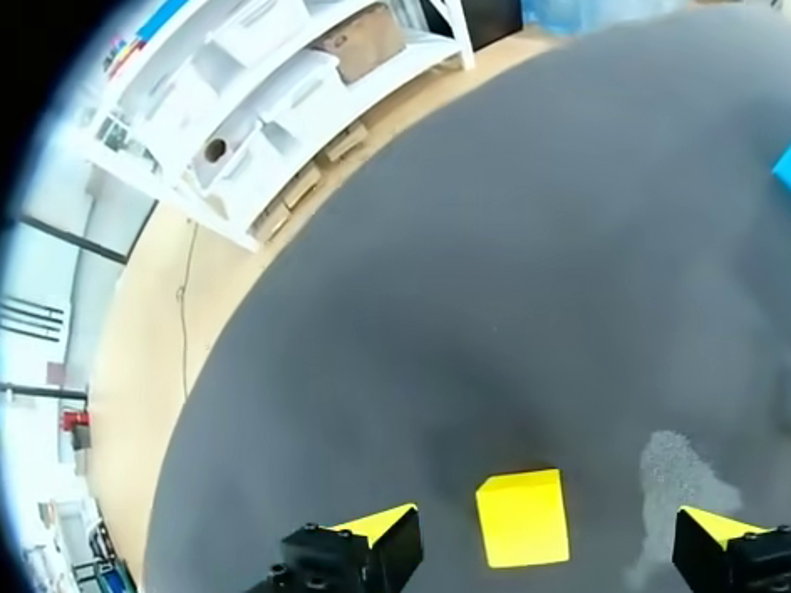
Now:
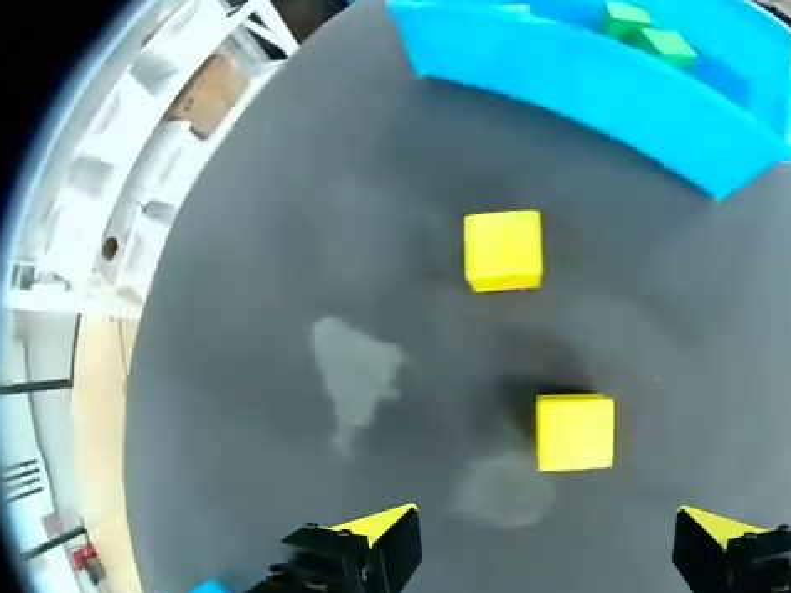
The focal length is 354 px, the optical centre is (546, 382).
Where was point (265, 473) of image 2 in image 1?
[485, 578]
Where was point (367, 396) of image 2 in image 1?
hidden
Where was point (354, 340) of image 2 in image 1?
[692, 470]
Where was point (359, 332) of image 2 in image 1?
[700, 462]
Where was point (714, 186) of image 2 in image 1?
out of view
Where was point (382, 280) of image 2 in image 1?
[738, 413]
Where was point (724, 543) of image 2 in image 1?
on the gripper
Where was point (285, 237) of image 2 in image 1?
[614, 288]
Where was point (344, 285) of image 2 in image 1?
[695, 399]
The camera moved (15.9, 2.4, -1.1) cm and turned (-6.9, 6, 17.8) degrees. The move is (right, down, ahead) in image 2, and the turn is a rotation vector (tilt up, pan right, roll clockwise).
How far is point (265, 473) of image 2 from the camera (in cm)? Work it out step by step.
In image 1: (485, 578)
Lens distortion: too large to triangulate
Depth ≈ 16.4 cm
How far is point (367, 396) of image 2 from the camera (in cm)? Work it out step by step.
In image 1: hidden, so can't triangulate
Depth ≈ 16.9 cm
